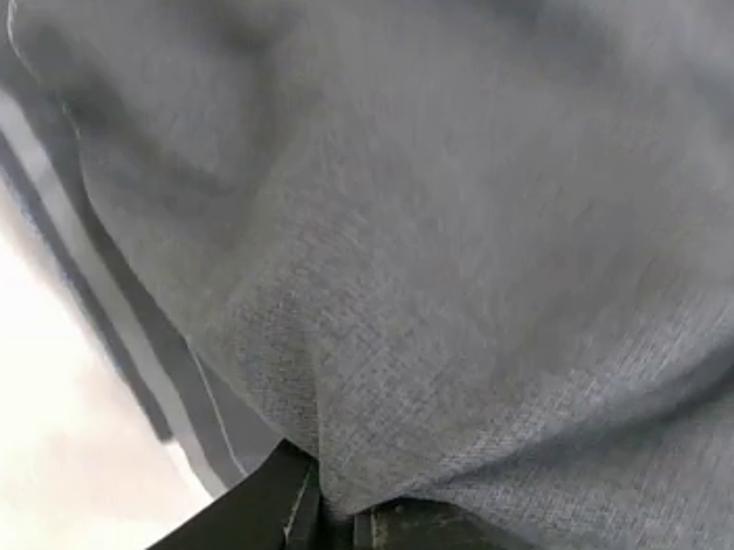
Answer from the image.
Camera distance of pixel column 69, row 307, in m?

It's about 0.233m away.

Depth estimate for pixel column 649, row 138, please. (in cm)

Roughly 22.5cm.

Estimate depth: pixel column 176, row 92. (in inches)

Looks like 8.2in.

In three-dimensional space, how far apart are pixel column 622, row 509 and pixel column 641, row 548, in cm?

Best guess: 1.0cm.

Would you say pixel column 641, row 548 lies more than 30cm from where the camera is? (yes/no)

No.

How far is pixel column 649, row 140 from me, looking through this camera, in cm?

Somewhere near 22.5cm.

